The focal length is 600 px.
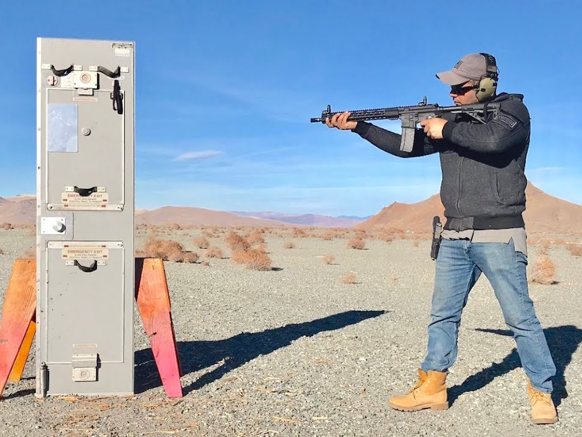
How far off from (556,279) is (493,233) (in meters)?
13.3

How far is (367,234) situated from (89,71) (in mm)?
44757

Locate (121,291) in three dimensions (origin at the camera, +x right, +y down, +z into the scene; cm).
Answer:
(-135, 58, 482)

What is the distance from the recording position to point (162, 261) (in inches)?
194

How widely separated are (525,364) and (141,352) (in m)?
4.06

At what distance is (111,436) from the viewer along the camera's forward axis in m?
4.08

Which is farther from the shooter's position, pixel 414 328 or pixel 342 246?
pixel 342 246

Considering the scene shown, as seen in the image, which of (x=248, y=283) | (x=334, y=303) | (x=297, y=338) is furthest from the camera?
(x=248, y=283)

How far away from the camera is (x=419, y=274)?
56.7ft

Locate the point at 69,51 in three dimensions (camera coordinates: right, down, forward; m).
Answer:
(-1.69, -1.27, 4.63)

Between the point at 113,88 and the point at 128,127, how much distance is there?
31 centimetres

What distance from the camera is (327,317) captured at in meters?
9.45

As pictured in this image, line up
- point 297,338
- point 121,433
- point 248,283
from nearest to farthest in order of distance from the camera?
point 121,433
point 297,338
point 248,283

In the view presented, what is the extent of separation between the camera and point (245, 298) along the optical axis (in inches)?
449

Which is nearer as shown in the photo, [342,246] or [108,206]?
[108,206]

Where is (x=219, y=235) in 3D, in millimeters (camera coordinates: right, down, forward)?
(-5056, 1230, 42965)

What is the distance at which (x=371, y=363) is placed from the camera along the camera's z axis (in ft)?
20.3

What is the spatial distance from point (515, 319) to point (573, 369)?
2.43 meters

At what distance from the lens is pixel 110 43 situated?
4.68m

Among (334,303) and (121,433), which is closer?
(121,433)

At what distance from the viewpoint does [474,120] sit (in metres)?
4.55

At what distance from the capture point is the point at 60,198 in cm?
466

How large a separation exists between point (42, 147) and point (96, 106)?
51 cm
